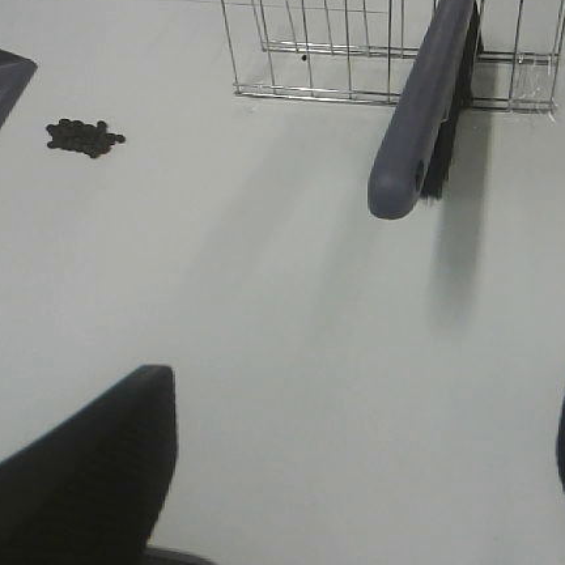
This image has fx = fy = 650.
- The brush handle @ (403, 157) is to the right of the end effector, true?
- Yes
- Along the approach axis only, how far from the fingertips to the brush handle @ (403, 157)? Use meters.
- Roughly 0.246 meters.
